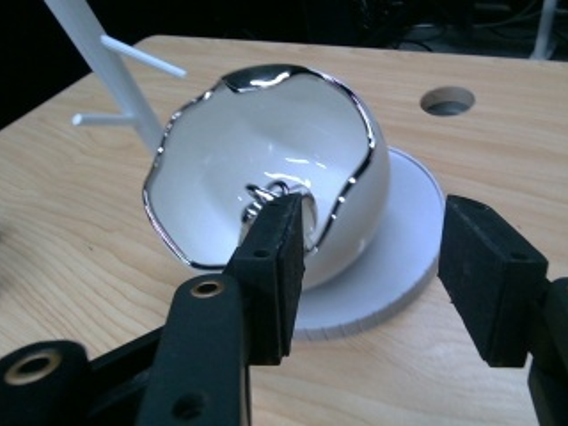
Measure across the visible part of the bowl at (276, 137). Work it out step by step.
Real span ≈ 13.7 cm
Edge pixels: (157, 151), (388, 192)
Apparent span = √((388 − 157)² + (192 − 151)²) = 235 px
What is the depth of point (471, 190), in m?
0.281
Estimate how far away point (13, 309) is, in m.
0.294
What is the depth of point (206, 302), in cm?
6.5
